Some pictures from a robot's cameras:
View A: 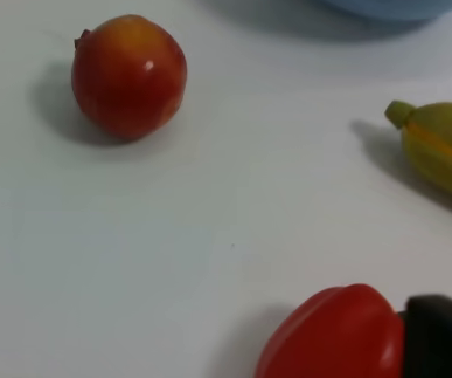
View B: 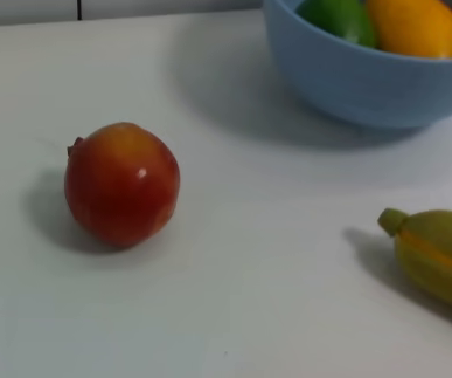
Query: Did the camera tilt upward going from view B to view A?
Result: no
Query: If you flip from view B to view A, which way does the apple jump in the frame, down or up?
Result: up
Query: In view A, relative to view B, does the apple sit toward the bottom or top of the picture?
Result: top
